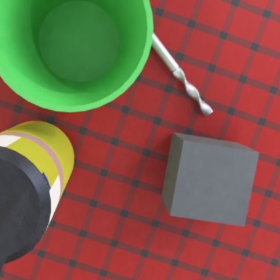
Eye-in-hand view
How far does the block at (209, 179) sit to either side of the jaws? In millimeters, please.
right by 37

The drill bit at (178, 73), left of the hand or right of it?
right

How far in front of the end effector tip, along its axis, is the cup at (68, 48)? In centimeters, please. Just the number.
15.7

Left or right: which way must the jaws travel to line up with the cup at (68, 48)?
left

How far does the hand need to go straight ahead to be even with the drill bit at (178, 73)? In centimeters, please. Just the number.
15.6

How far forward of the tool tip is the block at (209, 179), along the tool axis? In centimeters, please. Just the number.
9.8

